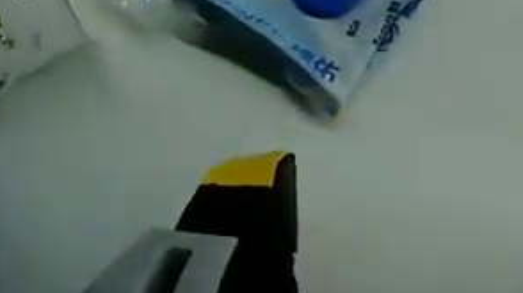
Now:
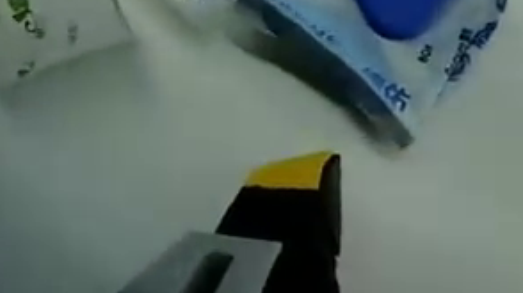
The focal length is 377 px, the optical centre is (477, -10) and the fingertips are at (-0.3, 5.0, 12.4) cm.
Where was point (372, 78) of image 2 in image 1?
[301, 54]
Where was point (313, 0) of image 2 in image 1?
out of view
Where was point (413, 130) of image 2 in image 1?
[343, 99]
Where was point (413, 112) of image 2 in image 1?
[342, 82]
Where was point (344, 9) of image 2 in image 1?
out of view
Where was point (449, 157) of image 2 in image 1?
[386, 123]
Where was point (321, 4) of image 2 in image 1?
out of view
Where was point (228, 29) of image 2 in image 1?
[169, 23]
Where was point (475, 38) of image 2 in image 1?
[404, 9]
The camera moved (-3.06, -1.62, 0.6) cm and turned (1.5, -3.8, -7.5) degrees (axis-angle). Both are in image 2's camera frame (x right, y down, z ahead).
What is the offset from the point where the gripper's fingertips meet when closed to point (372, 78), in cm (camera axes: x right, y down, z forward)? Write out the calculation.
In image 1: (301, 54)
Lens distortion: too large to triangulate
Depth ≈ 17.0 cm
Right of the camera ≈ -5.0 cm
Down from the camera ≈ 4.1 cm
From the fingertips = (right, down, depth) - fingertips = (-5.0, 4.1, 17.0) - (-0.3, 5.0, 12.4) = (-4.7, -0.9, 4.6) cm
Between the fingers? no
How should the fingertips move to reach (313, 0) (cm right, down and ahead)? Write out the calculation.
In image 1: out of view, so can't triangulate
Depth ≈ 17.8 cm
Right of the camera ≈ -8.3 cm
Down from the camera ≈ 0.5 cm
From the fingertips = (right, down, depth) - fingertips = (-8.3, 0.5, 17.8) - (-0.3, 5.0, 12.4) = (-8.0, -4.5, 5.4) cm
Between the fingers? no
